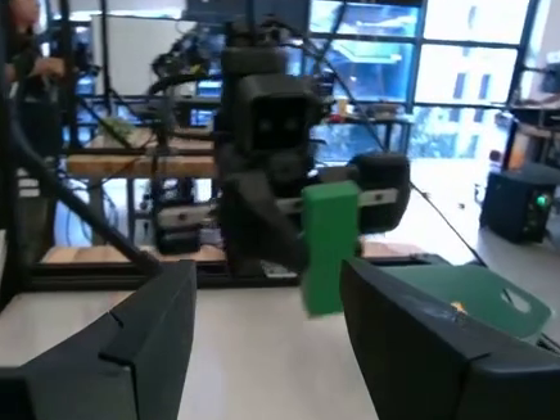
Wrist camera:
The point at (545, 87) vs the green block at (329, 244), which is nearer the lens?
green block at (329, 244)
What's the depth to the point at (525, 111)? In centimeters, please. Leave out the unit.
392.6
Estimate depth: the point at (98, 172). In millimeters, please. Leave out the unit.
1521
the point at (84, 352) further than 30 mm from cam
yes
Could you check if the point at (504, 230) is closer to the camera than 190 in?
yes
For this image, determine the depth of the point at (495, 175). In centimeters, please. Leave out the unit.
350.6
